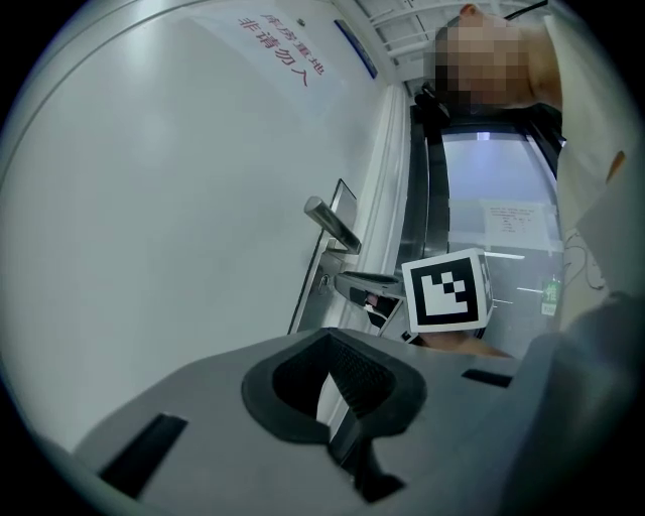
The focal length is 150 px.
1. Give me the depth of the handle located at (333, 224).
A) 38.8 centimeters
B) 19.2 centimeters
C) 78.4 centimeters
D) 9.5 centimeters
B
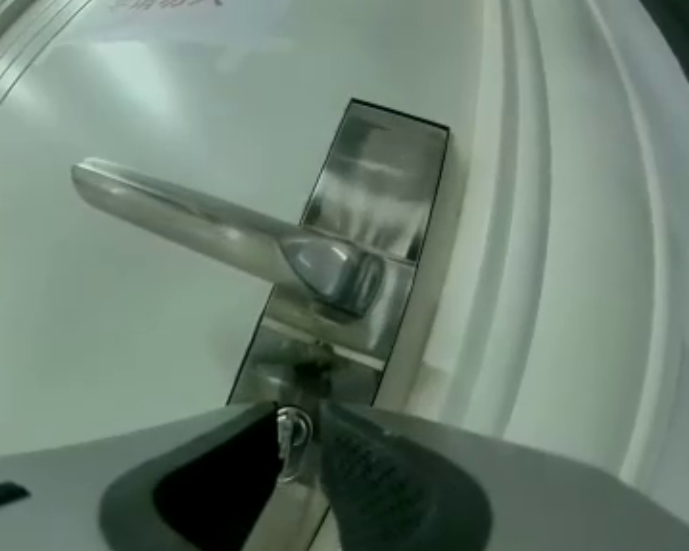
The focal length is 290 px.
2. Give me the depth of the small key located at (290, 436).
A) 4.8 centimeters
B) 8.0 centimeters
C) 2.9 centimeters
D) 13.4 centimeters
D
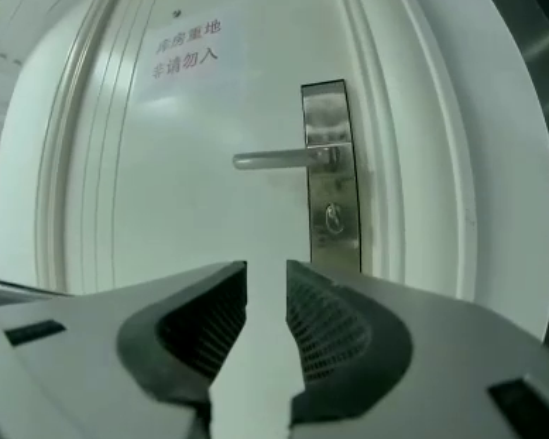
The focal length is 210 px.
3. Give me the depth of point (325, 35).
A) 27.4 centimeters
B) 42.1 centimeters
A
